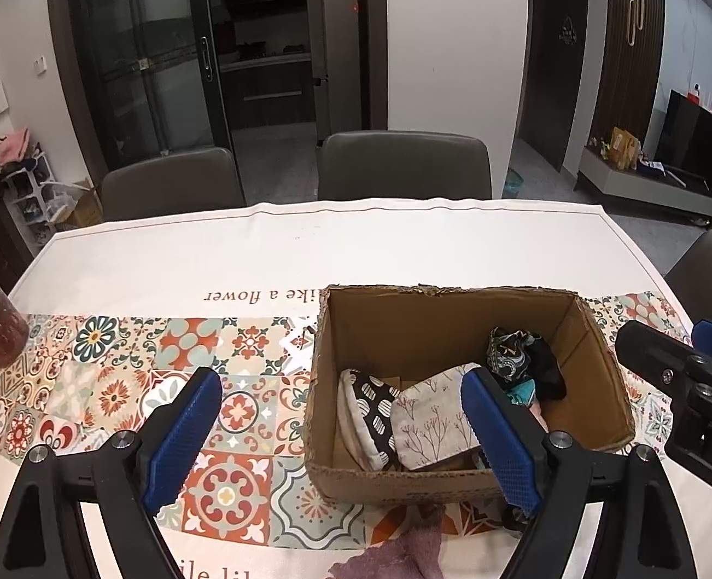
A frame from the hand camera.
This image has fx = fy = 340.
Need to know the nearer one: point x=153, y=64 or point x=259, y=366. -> Point x=259, y=366.
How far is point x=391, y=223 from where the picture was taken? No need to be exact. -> 605 mm.
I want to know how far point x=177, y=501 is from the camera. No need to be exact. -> 265 mm.
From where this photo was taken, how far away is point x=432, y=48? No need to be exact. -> 1055 mm.
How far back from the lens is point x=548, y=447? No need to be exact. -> 69 mm.
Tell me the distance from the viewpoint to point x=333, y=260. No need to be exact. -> 534 mm.
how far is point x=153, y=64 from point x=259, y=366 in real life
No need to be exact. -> 1558 mm.
